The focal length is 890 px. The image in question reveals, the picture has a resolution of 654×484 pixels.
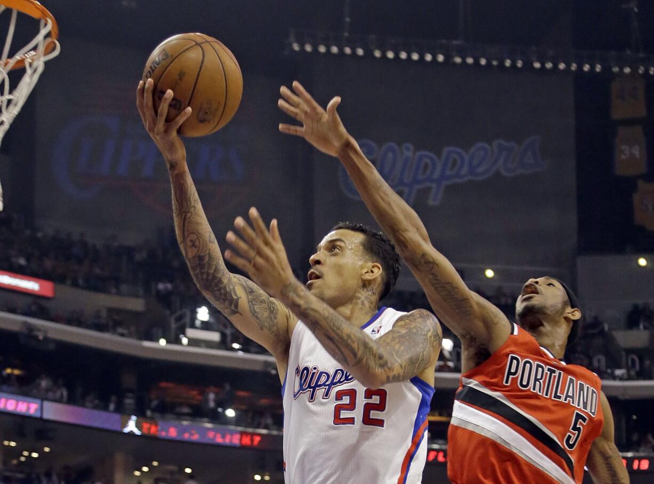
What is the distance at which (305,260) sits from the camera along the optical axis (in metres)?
22.1

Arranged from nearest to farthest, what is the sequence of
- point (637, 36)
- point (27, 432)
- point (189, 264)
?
point (189, 264) < point (27, 432) < point (637, 36)

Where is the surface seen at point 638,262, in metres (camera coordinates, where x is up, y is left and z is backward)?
(-0.52, -8.04, -23.06)

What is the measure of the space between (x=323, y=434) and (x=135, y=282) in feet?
61.4

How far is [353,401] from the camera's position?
3.21 m

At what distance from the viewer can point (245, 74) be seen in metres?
24.3

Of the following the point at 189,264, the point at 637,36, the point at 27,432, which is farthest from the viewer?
the point at 637,36

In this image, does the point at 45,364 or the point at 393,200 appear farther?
the point at 45,364

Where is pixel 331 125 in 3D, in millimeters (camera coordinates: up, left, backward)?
(451, -15, -3451)

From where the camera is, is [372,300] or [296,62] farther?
[296,62]

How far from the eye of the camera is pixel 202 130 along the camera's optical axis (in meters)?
3.52

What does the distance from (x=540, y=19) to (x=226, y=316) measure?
21.3m

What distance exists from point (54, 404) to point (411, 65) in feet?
40.7

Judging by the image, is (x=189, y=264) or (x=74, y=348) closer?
(x=189, y=264)

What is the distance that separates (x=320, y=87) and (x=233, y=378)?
7.77m

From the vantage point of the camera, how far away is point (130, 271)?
21453 mm

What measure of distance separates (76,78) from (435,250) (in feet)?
68.7

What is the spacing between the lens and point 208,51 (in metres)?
3.65

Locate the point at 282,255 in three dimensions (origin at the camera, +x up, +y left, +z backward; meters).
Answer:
(-0.04, 0.13, -2.64)

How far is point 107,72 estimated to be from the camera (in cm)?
2327

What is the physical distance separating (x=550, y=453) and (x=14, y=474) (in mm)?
16037

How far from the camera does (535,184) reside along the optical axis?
23.7 m

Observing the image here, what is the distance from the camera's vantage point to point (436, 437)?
2119 cm
